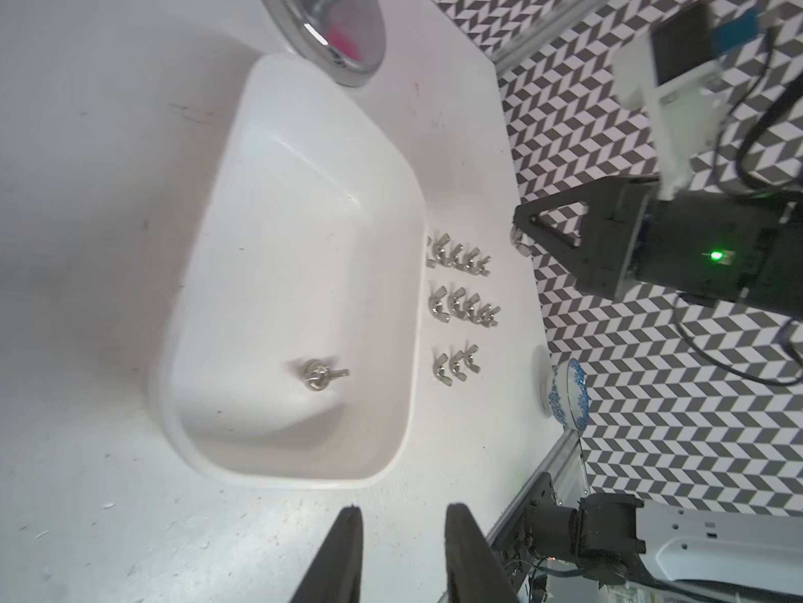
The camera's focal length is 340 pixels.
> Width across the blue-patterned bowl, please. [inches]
3 inches
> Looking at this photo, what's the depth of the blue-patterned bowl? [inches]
21 inches
